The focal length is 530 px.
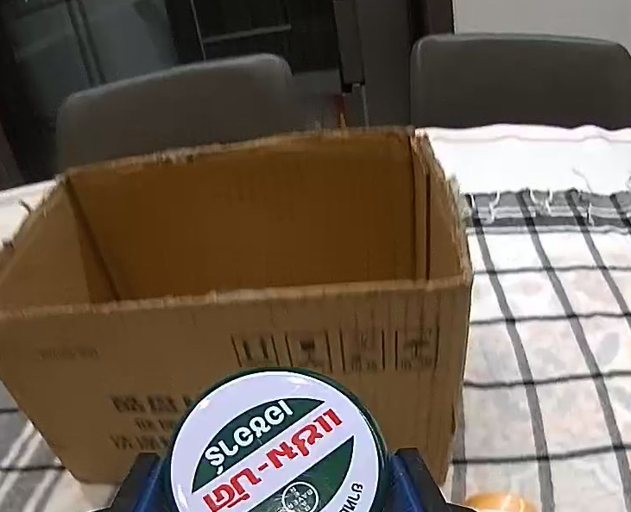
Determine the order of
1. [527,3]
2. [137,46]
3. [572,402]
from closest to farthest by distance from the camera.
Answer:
1. [572,402]
2. [527,3]
3. [137,46]

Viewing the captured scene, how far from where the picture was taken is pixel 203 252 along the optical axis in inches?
13.98

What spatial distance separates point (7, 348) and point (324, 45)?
3346mm

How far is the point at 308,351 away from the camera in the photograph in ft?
0.667

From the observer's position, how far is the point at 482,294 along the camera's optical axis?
40.3cm

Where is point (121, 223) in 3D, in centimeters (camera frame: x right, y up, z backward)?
(-13.0, 2.4, -34.2)

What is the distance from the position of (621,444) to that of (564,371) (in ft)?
0.221

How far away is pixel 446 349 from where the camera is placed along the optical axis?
0.659 feet

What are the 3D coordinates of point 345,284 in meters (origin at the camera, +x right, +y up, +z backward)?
(0.021, -0.019, -0.367)

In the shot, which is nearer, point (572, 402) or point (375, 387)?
point (375, 387)

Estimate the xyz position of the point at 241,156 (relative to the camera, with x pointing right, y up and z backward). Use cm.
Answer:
(-4.3, 6.0, -31.3)

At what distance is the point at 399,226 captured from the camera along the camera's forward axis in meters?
0.338

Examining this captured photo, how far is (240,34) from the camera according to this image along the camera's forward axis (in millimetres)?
3218

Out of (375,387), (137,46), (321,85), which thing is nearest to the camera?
(375,387)

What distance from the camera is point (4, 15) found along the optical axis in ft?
4.587

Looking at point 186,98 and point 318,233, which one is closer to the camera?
point 318,233

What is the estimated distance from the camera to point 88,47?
1492mm

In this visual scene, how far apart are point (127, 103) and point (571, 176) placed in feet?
1.932

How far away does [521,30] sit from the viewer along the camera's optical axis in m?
1.333

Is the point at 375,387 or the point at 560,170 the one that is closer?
the point at 375,387

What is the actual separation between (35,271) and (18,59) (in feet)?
5.302

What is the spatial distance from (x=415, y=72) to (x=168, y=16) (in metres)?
1.019

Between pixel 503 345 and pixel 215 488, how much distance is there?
1.008 ft
